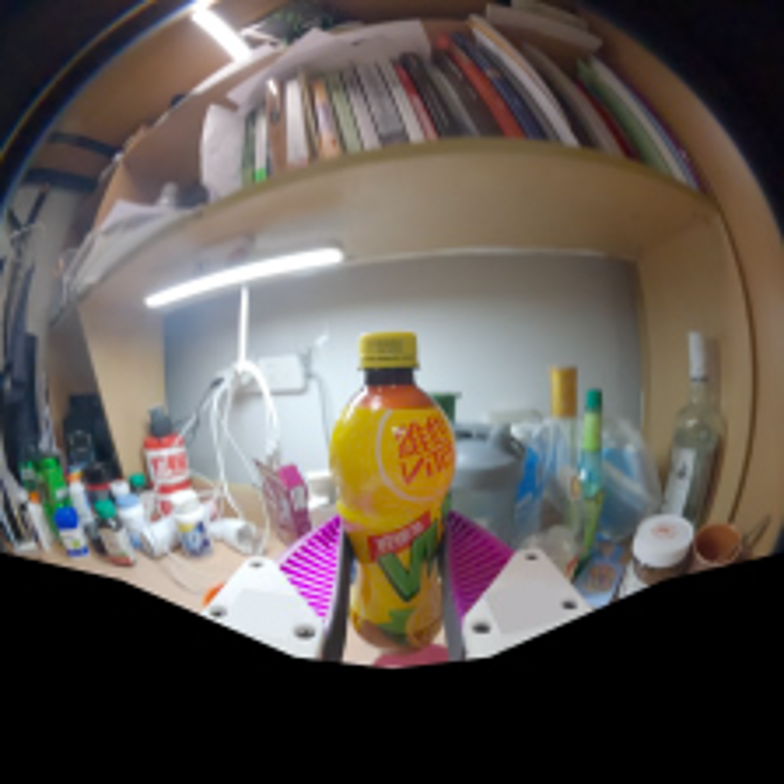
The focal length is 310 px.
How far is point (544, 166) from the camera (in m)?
0.184
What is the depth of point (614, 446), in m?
0.306
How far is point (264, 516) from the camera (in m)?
0.530
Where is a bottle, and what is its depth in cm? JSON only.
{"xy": [393, 446], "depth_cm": 9.4}
